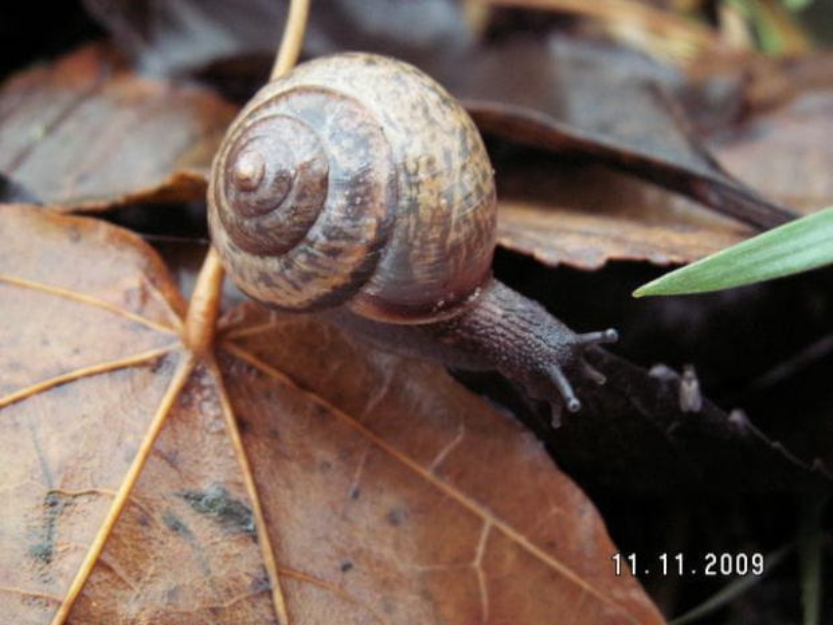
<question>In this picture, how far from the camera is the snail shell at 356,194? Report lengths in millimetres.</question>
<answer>The camera is 91 mm from the snail shell at 356,194.</answer>
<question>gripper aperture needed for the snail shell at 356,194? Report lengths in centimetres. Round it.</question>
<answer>Roughly 2 cm.</answer>
